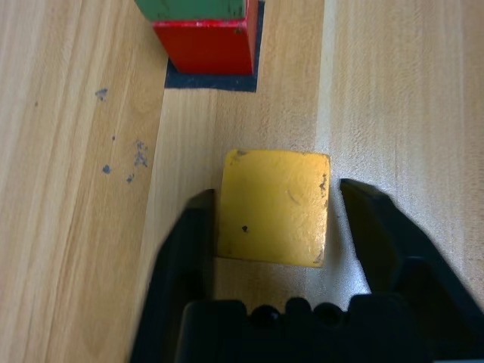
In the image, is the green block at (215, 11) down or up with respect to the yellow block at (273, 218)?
Up.

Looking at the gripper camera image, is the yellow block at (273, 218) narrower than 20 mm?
Nope.

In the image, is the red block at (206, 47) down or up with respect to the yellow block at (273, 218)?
Up.

